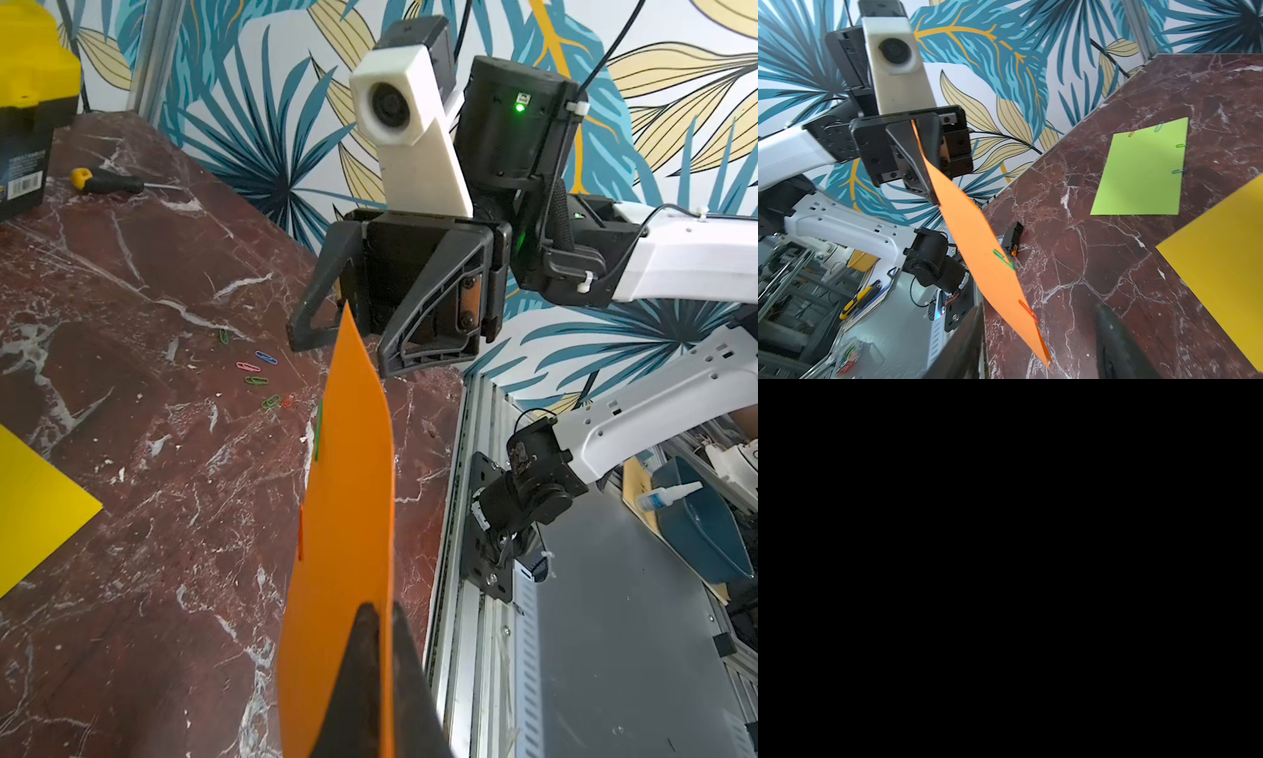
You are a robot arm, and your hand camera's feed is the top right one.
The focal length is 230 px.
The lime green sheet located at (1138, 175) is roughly 15.1 centimeters across.
